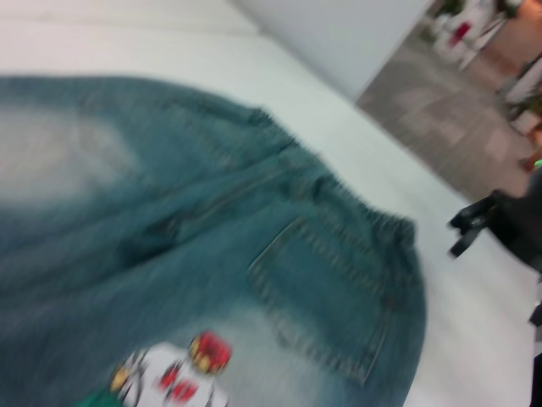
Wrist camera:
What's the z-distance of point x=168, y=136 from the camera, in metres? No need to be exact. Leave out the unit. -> 0.43
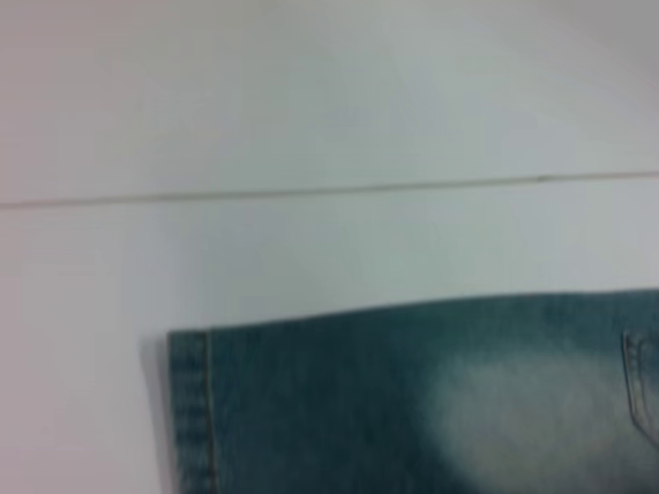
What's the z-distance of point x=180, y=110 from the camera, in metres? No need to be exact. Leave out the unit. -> 0.41
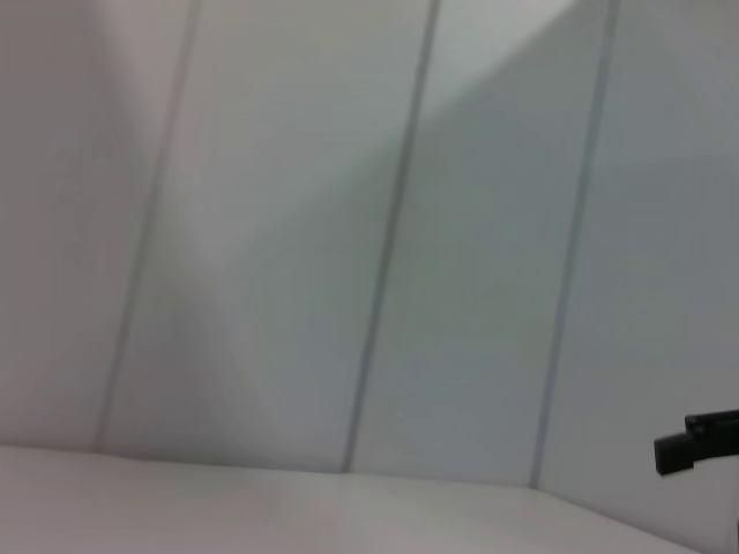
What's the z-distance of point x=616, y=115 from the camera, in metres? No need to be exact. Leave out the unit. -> 1.19
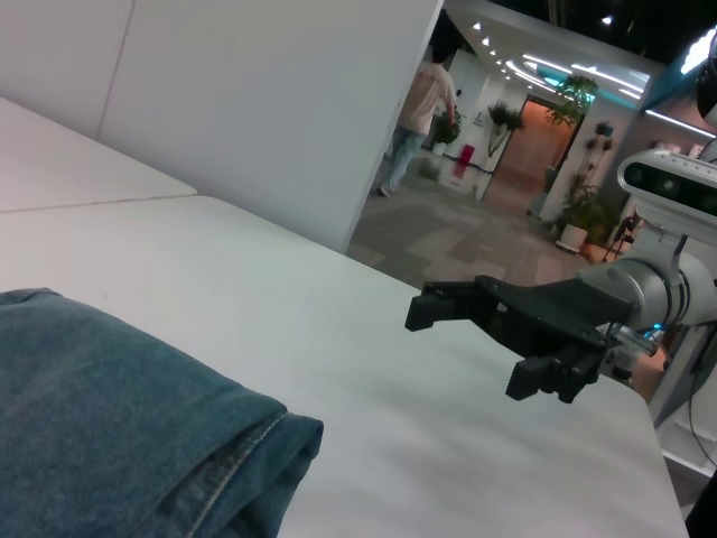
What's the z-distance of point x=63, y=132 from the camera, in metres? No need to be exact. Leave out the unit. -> 0.92
